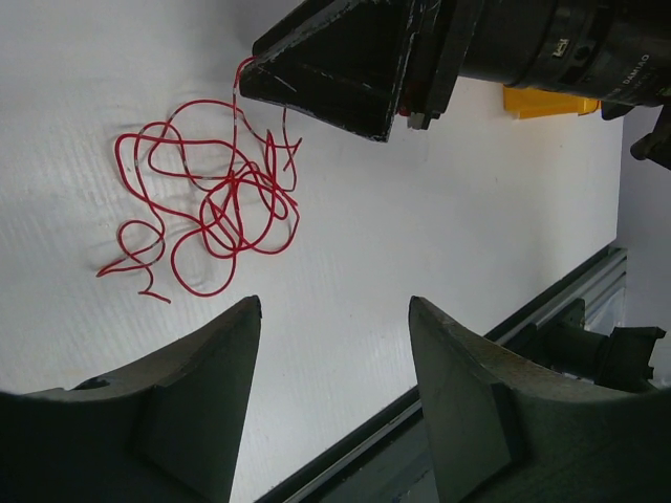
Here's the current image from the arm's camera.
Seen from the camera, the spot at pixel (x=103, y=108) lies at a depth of 196 mm.
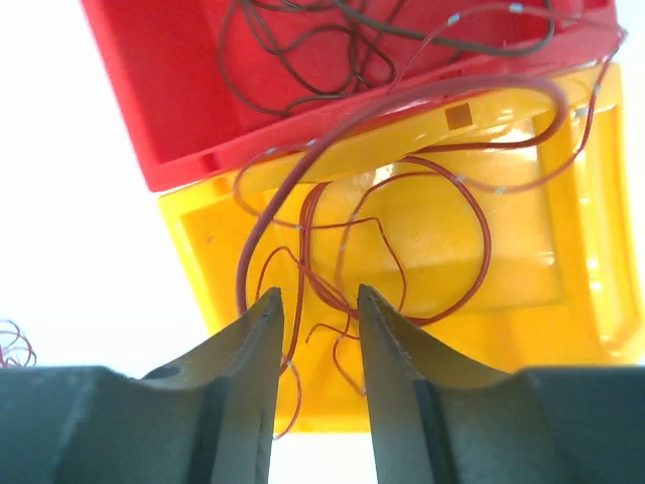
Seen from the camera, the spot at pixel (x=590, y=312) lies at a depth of 158 mm.
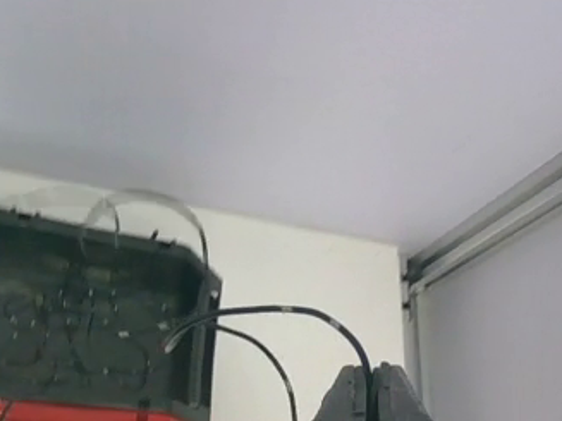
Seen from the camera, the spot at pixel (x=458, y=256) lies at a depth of 629 mm.
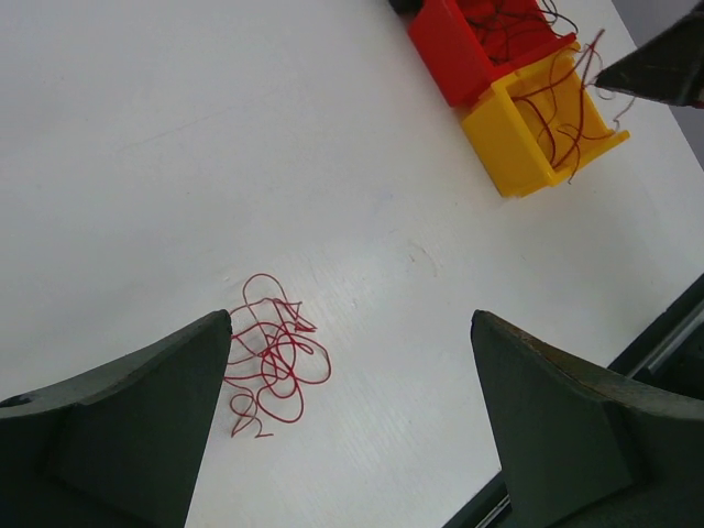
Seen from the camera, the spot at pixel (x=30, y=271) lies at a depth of 327 mm.
